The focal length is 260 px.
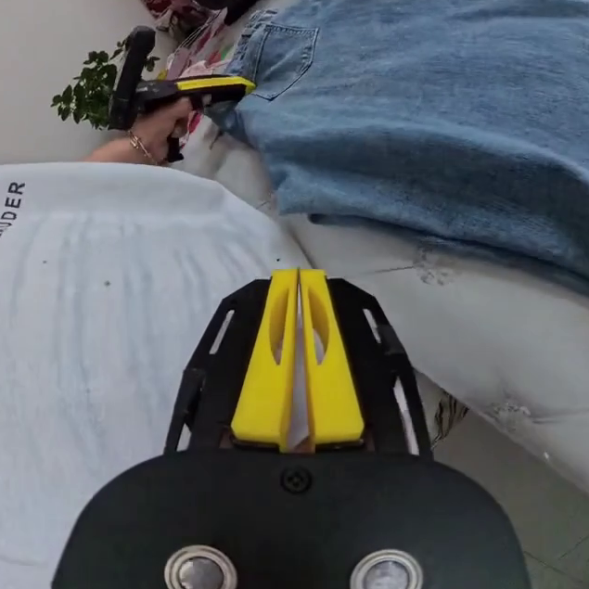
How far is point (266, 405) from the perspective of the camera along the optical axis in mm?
67

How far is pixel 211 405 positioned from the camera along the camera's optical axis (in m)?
0.067

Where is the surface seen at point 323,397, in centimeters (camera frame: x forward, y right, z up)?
(6.9, 0.8, -2.8)

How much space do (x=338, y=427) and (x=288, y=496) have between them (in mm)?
23

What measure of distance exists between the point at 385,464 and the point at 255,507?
2.8 centimetres

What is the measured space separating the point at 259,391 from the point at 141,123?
0.354 metres

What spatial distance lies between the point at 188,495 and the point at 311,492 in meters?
0.025

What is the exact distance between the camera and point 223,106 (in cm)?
29.2

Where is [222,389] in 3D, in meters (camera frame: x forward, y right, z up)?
(0.071, -0.021, -0.027)

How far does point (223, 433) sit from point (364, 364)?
0.046 m

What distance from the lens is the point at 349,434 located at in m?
0.061

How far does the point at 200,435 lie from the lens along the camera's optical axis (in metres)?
0.060

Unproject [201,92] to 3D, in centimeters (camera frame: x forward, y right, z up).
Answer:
(25.6, -11.8, 25.5)

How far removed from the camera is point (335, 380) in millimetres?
73

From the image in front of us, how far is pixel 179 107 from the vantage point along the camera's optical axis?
0.255m

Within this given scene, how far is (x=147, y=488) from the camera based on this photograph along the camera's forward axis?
0.042 meters

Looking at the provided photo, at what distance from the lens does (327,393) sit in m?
0.070

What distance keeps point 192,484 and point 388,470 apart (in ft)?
0.135
